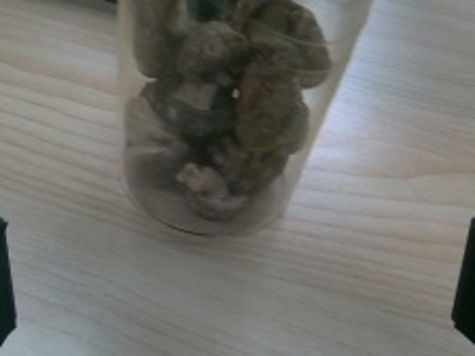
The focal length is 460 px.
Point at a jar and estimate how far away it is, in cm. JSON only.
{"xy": [242, 18], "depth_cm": 11.5}
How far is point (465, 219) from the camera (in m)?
0.17
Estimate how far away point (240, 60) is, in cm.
12.0
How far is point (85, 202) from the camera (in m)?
0.15
